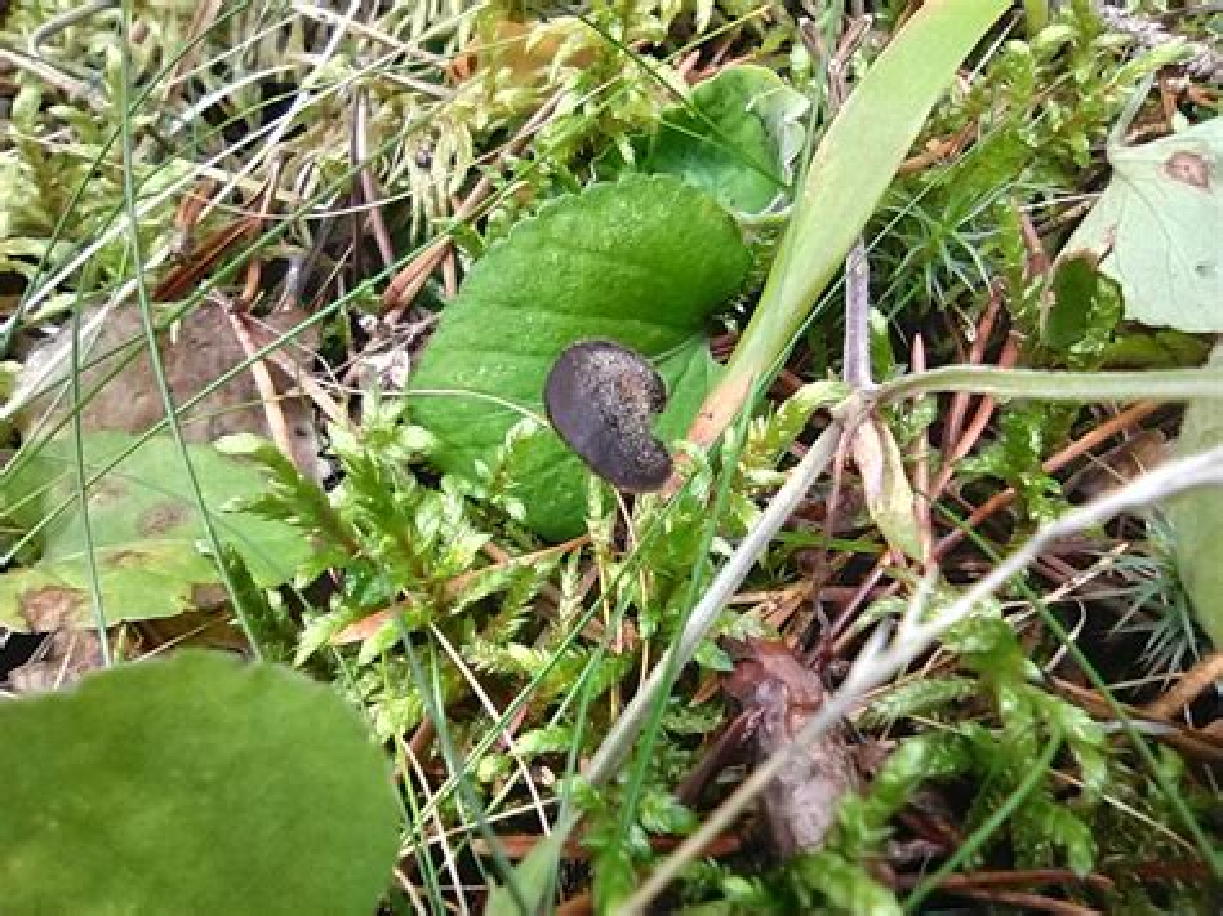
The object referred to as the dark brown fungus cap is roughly 2 centimetres long.
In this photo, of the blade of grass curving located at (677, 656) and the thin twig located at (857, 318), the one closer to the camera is the blade of grass curving.
